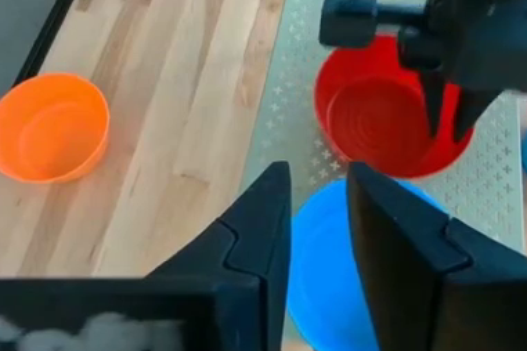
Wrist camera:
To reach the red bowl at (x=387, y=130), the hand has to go right.
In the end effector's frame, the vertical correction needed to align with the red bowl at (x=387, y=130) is 8.6 centimeters down.
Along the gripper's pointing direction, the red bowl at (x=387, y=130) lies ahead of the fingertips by 23.7 centimeters.
